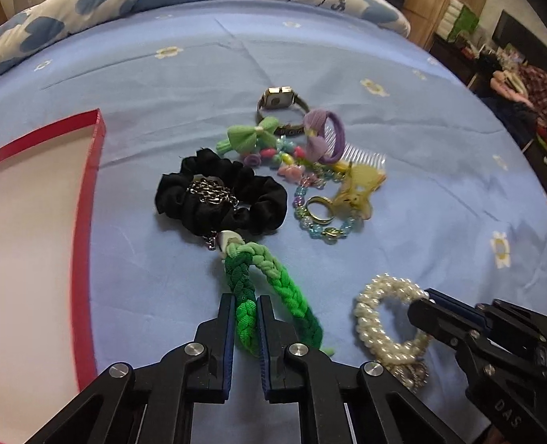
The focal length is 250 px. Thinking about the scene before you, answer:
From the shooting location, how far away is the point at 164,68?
265 mm

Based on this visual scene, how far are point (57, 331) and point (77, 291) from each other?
0.128ft

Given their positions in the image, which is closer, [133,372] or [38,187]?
[133,372]

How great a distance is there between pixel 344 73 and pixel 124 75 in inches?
13.03

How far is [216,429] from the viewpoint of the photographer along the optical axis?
3.58 inches

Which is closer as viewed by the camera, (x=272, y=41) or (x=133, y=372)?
(x=133, y=372)

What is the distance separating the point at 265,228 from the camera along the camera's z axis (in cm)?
15.8

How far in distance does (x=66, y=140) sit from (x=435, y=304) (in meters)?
0.341

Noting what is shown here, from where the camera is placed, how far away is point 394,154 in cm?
24.2

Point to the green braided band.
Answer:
(280, 289)

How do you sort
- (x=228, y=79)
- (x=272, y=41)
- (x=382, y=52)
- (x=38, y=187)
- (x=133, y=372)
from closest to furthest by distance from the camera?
1. (x=133, y=372)
2. (x=38, y=187)
3. (x=228, y=79)
4. (x=272, y=41)
5. (x=382, y=52)

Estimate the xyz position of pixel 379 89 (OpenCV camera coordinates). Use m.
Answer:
(0.178, -0.216, 0.334)

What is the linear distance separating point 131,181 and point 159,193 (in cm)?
4.6

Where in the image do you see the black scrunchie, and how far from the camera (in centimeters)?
(216, 193), 15.5 centimeters

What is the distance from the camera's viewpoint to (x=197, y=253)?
14.6 centimetres

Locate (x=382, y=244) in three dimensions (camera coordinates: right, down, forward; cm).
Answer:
(8.3, 1.6, 17.4)

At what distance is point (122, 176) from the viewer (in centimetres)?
16.8

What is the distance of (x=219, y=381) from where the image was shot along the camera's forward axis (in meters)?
0.065

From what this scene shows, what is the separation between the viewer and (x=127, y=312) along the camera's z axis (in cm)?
11.7
